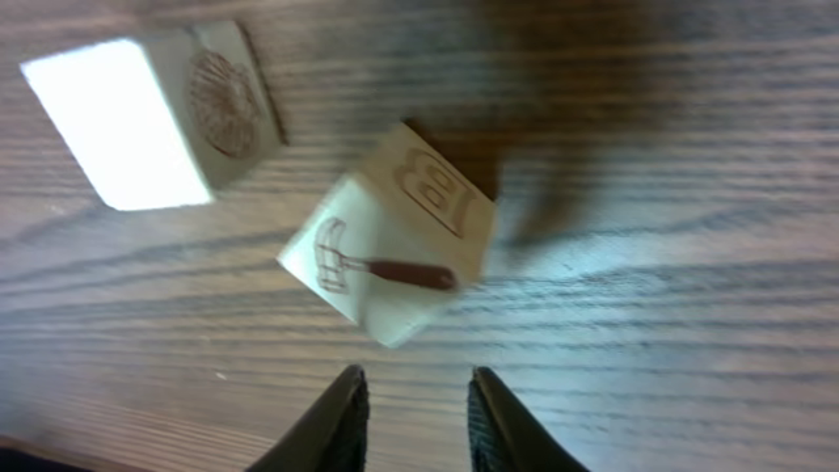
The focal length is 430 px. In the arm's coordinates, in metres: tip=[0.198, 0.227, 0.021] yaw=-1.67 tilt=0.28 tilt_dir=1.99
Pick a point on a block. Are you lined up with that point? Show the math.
Block: pixel (152, 98)
Where the gripper would land: (442, 300)
Gap right in the image ≈ -0.047 m
Gap up in the image ≈ 0.061 m
Image right, in the arm's axes = (cos(yaw), sin(yaw)) = (cos(-1.67), sin(-1.67)) = (-0.099, -0.995)
Image up, in the arm's axes = (-sin(yaw), cos(yaw)) = (0.995, -0.099)
Move = gap right × image right + gap up × image up = -0.047 × (-0.099, -0.995) + 0.061 × (0.995, -0.099) = (0.065, 0.041) m
New position = tip + move = (0.198, 0.227) + (0.065, 0.041) = (0.263, 0.268) m
Distance to move = √(0.065² + 0.041²) = 0.077 m
Lined up (within 0.02 m)? 0.077 ≥ 0.02, so no
